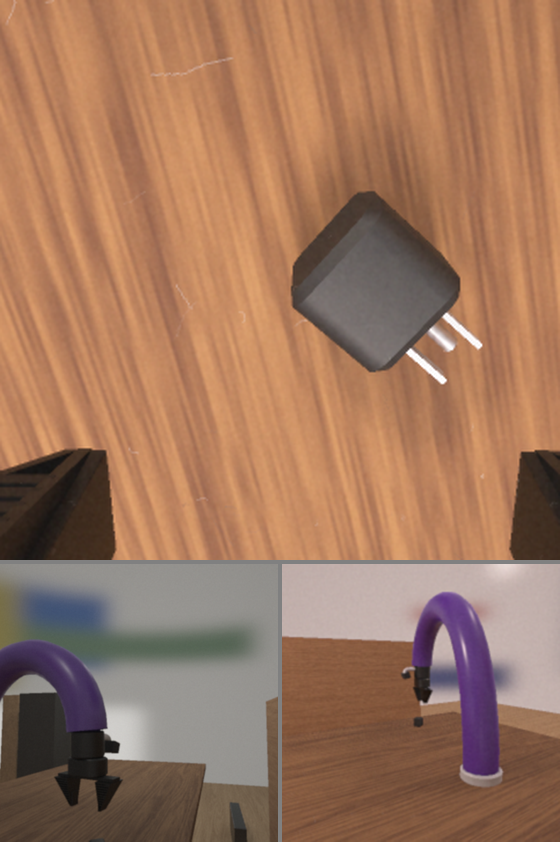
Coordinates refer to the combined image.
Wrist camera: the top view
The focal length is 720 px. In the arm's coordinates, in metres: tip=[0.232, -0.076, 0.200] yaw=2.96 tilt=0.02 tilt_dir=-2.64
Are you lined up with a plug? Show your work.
Plug: pixel (378, 286)
Where the gripper would land: (310, 304)
Offset right in the image ≈ 0.014 m
Offset up in the image ≈ 0.016 m
Image right, in the arm's axes = (cos(yaw), sin(yaw)) = (cos(2.96), sin(2.96)) = (-0.984, 0.181)
Image up, in the arm's axes = (-sin(yaw), cos(yaw)) = (-0.181, -0.984)
Move = offset right × image right + offset up × image up = 0.014 × (-0.984, 0.181) + 0.016 × (-0.181, -0.984) = (-0.017, -0.013) m
Goal = tip + move = (0.232, -0.076) + (-0.017, -0.013) = (0.215, -0.089) m
Length of the move = √((-0.017)² + (-0.013)²) = 0.021 m
Lined up (within 0.02 m)? 0.021 ≥ 0.02, so no
